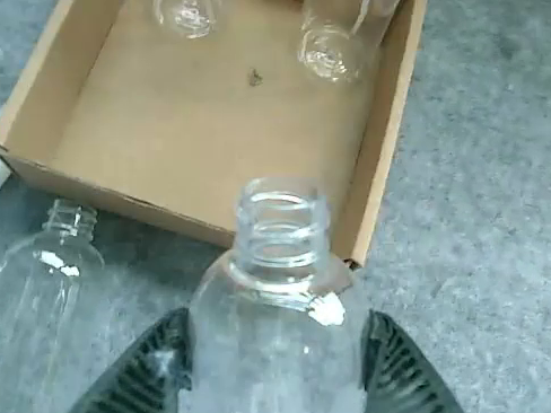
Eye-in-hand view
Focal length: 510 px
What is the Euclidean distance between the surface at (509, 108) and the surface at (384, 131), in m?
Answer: It's about 0.105 m.
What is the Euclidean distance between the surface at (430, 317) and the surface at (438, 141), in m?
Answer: It's about 0.095 m.
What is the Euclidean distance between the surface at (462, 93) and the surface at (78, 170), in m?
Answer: It's about 0.206 m.
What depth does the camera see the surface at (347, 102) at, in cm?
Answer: The camera is 27.3 cm from the surface at (347, 102).
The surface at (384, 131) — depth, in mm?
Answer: Depth: 226 mm.
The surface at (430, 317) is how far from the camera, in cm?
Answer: That's 24.0 cm.
